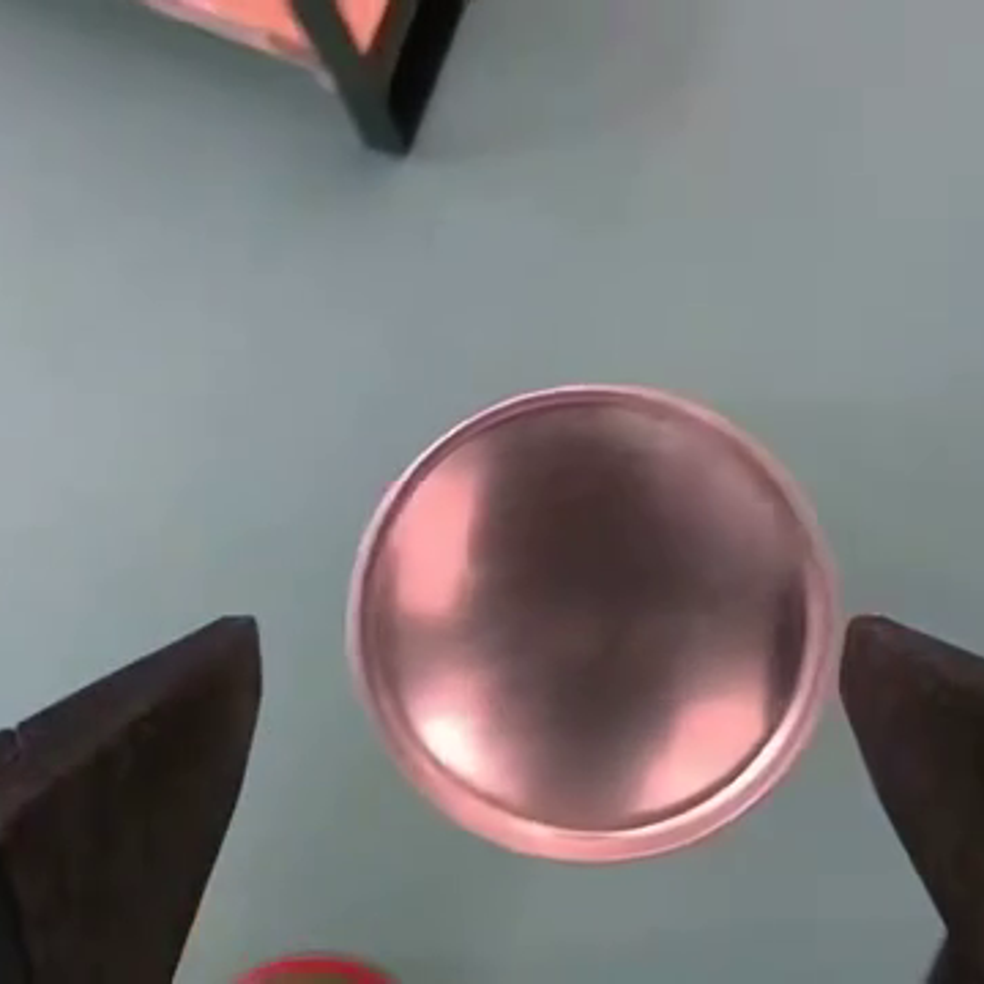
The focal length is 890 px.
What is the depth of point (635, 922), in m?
0.22
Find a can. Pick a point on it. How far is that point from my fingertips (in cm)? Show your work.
Where the fingertips would meet: at (557, 655), depth ~ 11.0 cm
Can: at (591, 610), depth ~ 12.6 cm
Ahead = object depth - fingertip depth = 12.6 - 11.0 = 1.6 cm
Right of the fingertips ~ 0.6 cm
Down from the fingertips ~ -0.3 cm
Total distance = sqrt(ahead**2 + right**2 + down**2) = sqrt(1.6**2 + 0.6**2 + (-0.3)**2) = 1.7 cm
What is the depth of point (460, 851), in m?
0.22
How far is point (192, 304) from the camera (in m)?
0.22
